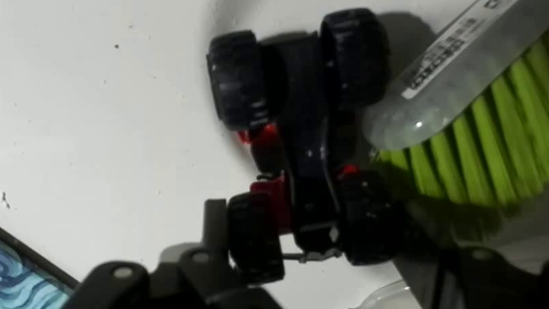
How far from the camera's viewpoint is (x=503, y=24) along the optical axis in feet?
0.53

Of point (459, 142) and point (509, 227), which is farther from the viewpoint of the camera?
point (509, 227)

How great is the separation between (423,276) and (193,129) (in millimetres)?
101

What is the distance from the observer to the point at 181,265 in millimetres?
119

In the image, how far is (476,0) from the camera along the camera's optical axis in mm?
192

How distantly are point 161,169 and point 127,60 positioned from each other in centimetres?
4.6

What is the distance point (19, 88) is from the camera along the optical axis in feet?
0.60

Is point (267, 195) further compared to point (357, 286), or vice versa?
point (357, 286)

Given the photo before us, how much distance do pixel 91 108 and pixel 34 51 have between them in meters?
0.03

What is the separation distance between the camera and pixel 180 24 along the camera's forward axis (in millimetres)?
182

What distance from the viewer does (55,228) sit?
20.5 cm

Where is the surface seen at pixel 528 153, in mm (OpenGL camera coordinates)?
(80, 0, -168)

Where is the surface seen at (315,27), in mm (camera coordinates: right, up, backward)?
(15, 47, -189)

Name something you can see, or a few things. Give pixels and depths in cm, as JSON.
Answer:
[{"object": "green-bristled brush", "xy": [518, 129], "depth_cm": 16.7}, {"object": "toy car", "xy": [304, 123], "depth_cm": 16.5}]

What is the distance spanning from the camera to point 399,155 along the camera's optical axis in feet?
0.57

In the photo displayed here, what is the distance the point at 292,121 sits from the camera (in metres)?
0.17

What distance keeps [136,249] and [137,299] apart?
112 mm

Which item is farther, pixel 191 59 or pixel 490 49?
pixel 191 59
